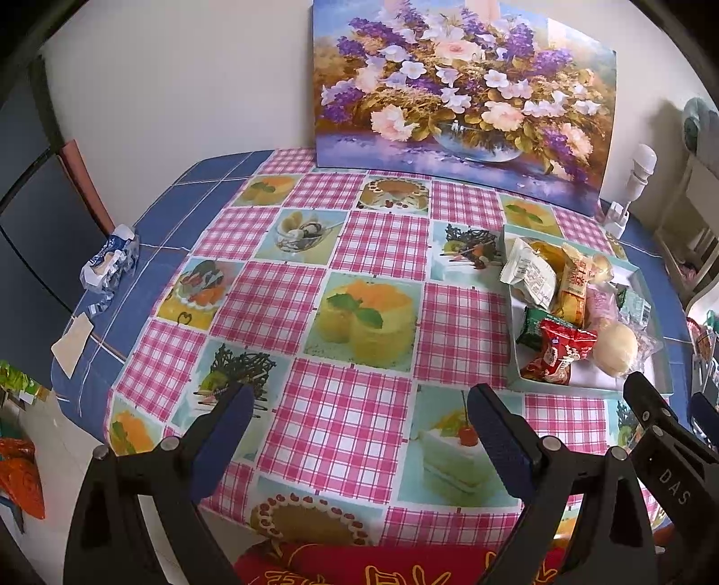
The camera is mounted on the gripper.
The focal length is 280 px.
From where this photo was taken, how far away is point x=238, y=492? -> approximately 200 millimetres
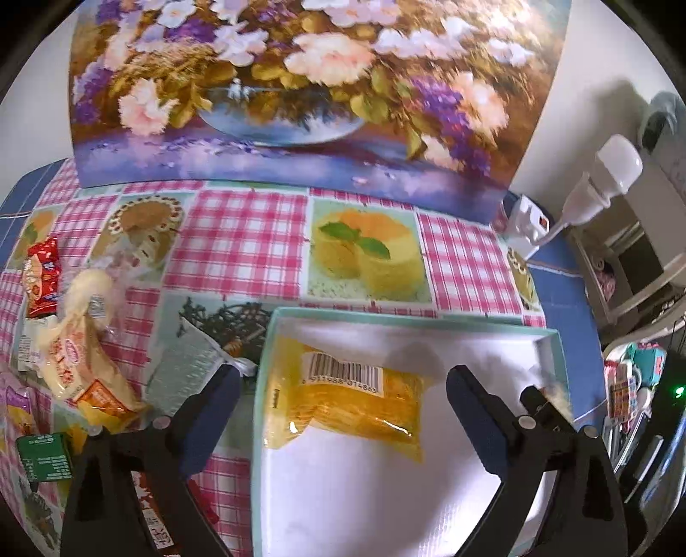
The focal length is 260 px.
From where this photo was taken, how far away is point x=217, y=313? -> approximately 193 millimetres
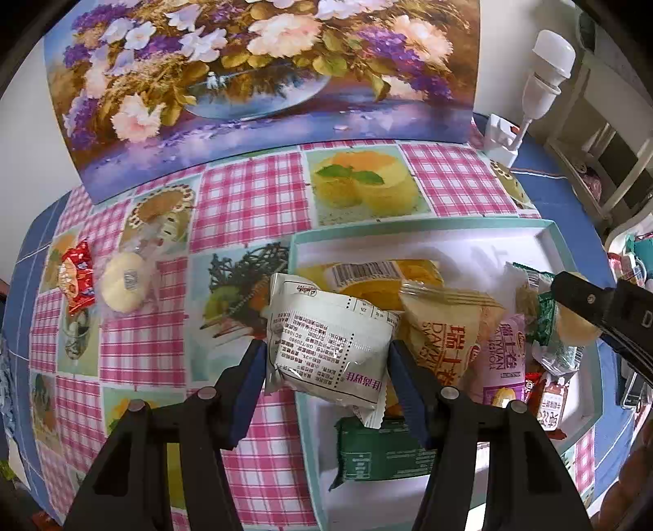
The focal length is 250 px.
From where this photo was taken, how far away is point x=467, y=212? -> approximately 231 millimetres
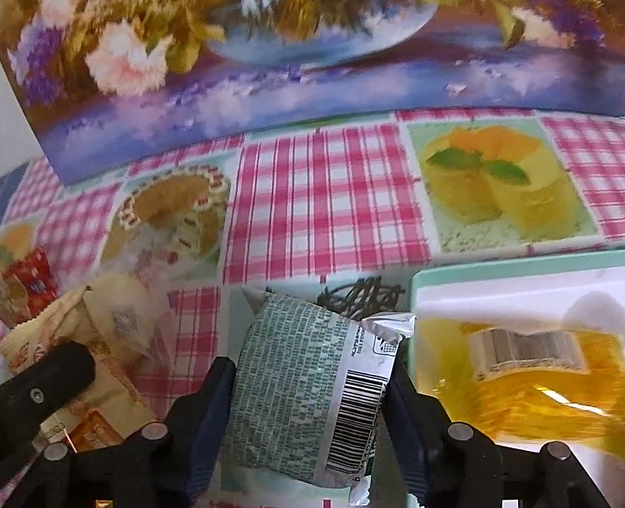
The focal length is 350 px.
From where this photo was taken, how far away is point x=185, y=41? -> approximately 221 millimetres
